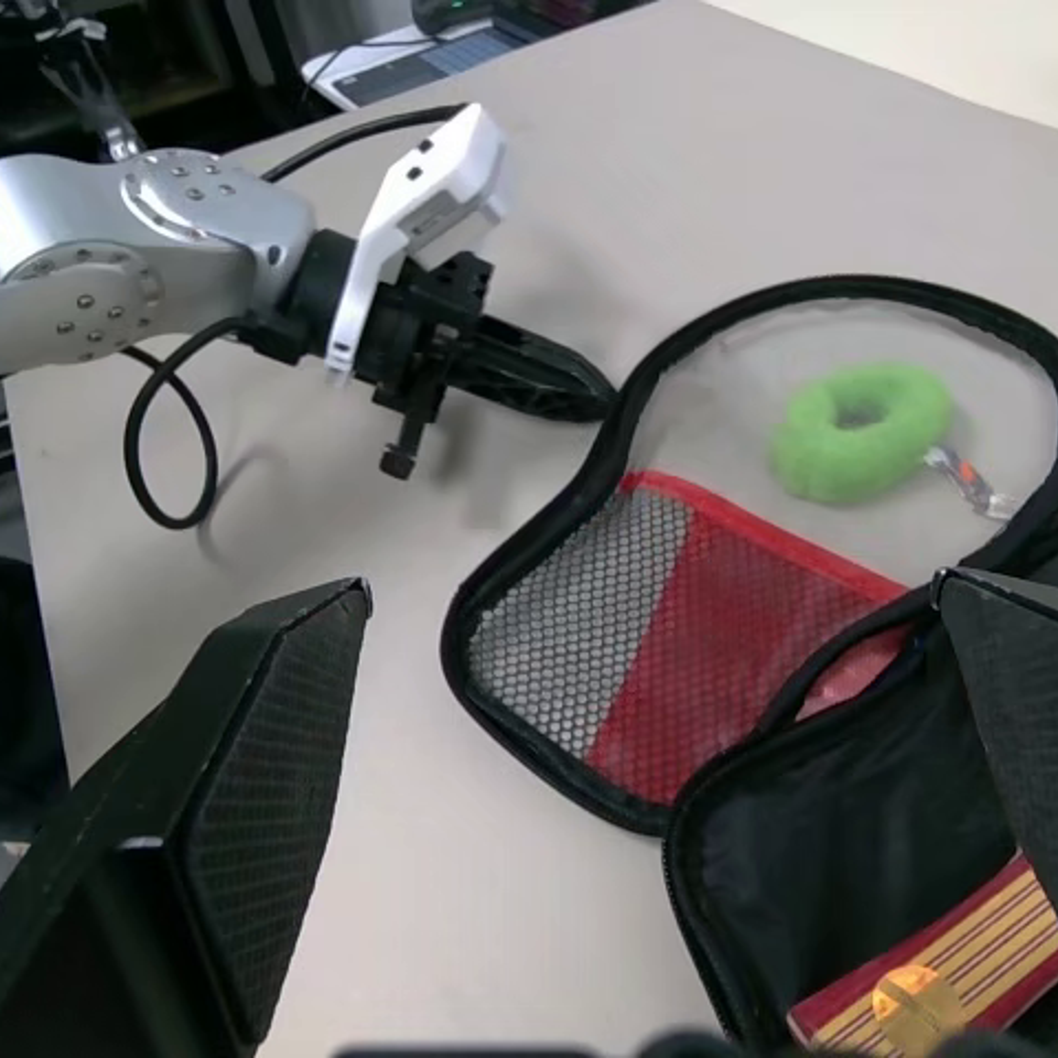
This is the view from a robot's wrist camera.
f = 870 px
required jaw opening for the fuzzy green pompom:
7cm
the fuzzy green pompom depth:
33cm
